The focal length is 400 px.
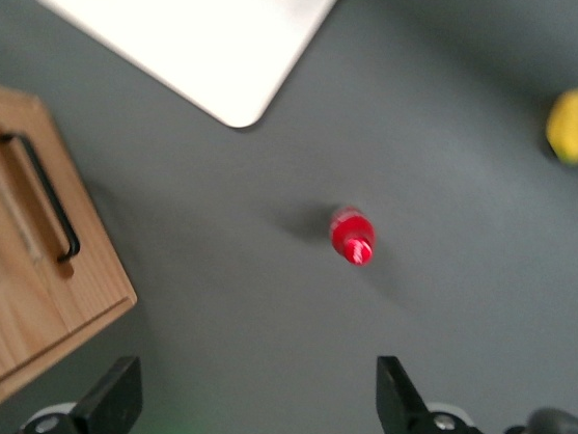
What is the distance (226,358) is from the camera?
0.623 m

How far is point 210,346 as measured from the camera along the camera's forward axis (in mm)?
623

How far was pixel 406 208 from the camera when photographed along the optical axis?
577mm

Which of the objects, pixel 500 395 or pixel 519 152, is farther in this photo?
pixel 500 395

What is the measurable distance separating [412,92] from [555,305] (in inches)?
14.59

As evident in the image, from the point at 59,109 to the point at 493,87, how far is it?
624mm

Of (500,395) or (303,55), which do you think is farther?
(500,395)

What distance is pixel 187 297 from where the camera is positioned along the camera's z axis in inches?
24.23

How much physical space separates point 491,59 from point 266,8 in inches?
12.37

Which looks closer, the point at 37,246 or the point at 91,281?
the point at 37,246

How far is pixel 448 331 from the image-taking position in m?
0.595

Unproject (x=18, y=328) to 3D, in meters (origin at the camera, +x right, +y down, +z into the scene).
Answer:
(-0.274, 0.113, 0.392)

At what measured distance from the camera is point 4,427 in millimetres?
667

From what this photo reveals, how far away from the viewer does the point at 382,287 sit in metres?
0.594

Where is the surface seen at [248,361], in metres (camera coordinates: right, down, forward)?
(-0.064, 0.228, 0.622)

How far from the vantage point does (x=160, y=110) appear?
0.583 metres

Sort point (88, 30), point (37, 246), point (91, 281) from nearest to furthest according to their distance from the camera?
point (37, 246), point (91, 281), point (88, 30)

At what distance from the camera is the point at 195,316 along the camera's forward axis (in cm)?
61.8

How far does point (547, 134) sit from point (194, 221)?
1.670 feet

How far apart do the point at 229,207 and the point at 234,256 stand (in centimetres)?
7.6

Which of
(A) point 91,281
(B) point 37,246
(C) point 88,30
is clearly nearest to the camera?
(B) point 37,246

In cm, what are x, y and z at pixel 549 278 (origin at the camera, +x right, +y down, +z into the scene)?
(37.4, 8.9, 57.7)

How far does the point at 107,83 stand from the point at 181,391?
1.613ft
